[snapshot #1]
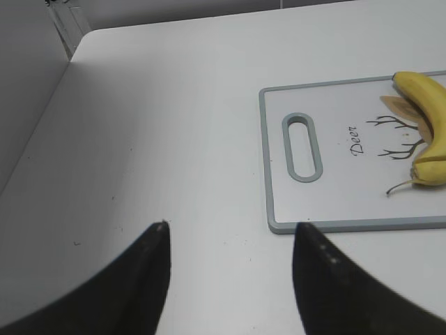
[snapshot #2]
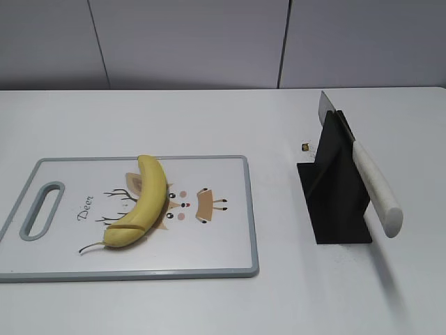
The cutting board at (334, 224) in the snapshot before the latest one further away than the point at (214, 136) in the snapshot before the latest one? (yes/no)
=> No
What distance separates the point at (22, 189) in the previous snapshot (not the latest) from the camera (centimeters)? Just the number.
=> 44.6
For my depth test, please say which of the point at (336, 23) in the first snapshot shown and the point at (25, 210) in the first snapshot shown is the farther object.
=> point at (336, 23) in the first snapshot shown
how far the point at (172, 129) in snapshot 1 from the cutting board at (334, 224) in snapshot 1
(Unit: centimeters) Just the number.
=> 24.8
